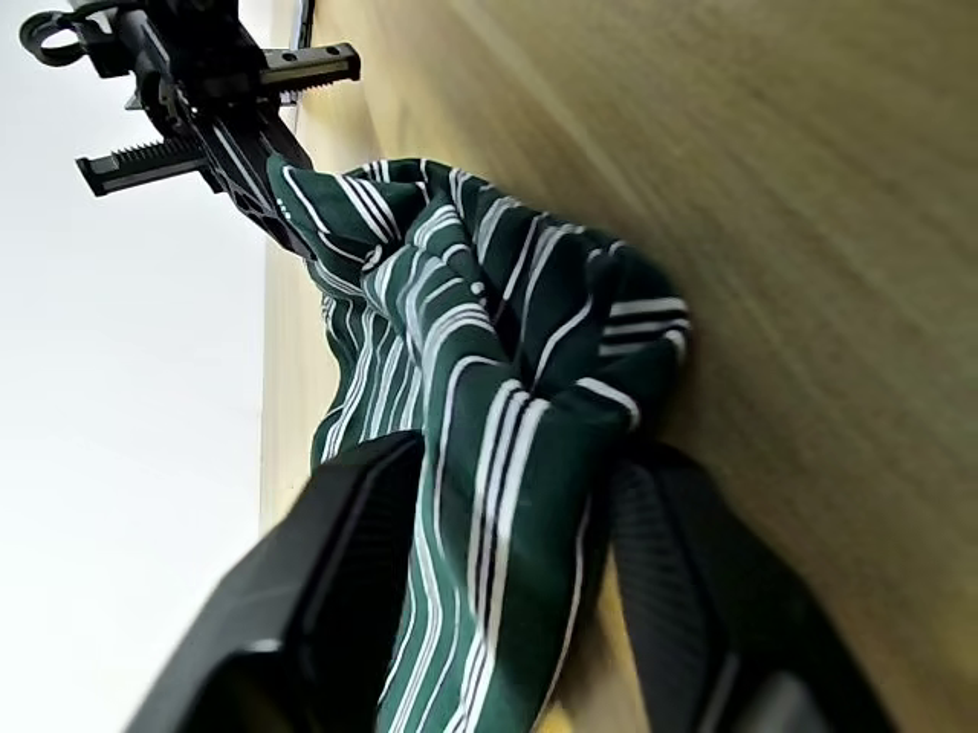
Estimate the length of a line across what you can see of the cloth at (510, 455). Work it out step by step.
Real size ≈ 14.1 cm
Edges: (468, 174), (548, 698)
Size in the image = sqrt((548 - 468)^2 + (698 - 174)^2) = 530 px
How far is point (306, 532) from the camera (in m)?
0.064
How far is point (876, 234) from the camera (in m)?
0.062
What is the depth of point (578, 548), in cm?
8.8
